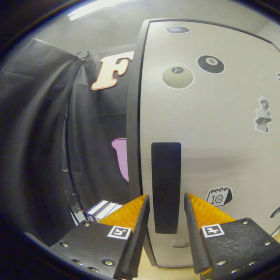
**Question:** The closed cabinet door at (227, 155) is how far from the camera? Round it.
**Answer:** 0.13 m

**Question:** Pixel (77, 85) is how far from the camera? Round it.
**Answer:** 0.76 m

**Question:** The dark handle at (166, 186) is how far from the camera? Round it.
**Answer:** 0.14 m

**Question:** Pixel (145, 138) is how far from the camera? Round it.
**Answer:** 0.15 m

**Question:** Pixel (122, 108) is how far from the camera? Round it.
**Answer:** 0.65 m

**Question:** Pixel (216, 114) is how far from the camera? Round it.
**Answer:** 0.13 m

